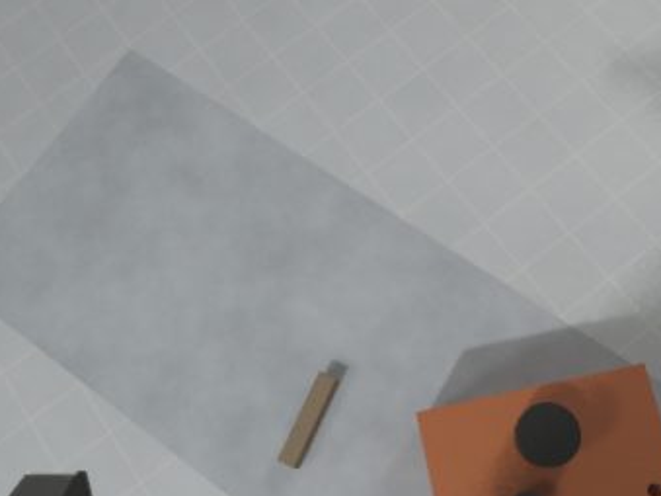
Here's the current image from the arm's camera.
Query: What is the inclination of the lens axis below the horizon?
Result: About 70 deg.
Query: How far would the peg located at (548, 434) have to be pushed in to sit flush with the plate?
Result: About 2.0 cm.
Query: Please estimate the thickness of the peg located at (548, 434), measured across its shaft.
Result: About 3.2 cm.
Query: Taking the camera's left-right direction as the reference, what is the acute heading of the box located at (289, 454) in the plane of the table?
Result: About 64 deg.
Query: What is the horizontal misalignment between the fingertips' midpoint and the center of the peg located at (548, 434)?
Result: About 5.8 cm.
